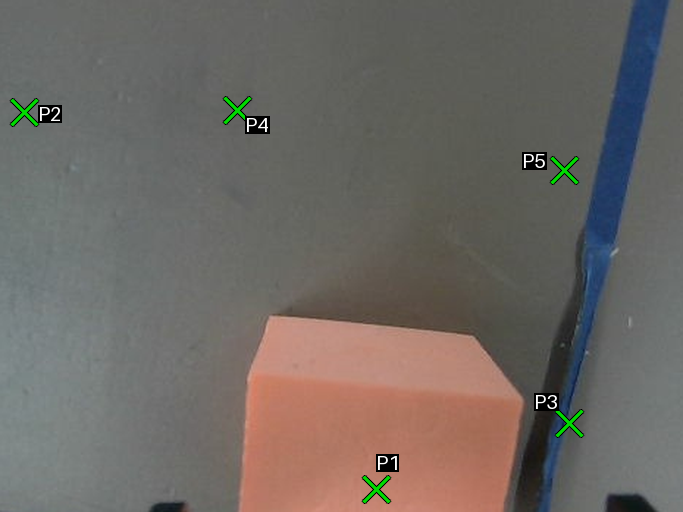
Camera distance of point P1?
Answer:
14.8 cm.
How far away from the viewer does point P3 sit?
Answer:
20.8 cm.
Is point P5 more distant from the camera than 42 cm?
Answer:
No.
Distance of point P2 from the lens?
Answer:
19.6 cm.
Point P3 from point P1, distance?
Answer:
8.6 cm.
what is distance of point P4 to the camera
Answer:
19.6 cm.
